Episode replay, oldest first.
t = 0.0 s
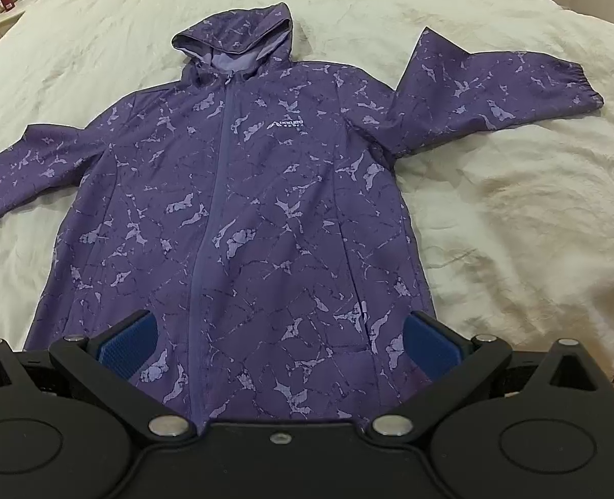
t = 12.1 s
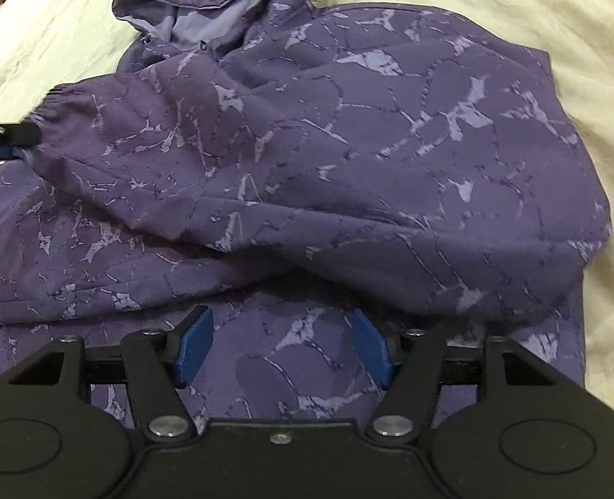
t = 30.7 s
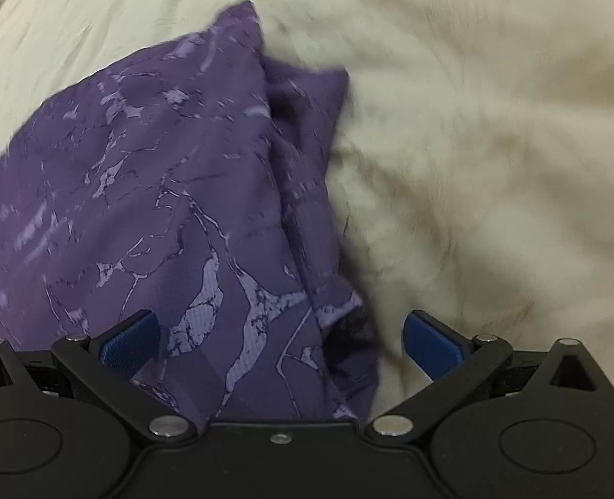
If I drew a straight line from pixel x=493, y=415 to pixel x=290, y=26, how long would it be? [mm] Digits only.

250

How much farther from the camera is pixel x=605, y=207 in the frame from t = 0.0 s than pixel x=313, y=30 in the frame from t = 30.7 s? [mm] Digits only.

127

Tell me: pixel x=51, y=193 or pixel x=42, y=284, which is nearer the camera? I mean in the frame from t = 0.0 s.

pixel x=42, y=284

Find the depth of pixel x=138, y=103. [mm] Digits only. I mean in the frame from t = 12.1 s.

232

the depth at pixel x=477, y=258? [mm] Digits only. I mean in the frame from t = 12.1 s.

138

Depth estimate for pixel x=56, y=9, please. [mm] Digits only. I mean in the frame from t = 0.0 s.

828

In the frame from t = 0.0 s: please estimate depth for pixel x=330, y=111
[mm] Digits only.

496

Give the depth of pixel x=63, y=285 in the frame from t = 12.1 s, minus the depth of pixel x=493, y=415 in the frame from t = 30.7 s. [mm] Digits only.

156

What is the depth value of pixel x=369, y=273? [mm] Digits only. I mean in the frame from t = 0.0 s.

374

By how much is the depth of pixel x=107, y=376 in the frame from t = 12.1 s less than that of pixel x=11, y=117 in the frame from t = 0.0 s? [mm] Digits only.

493

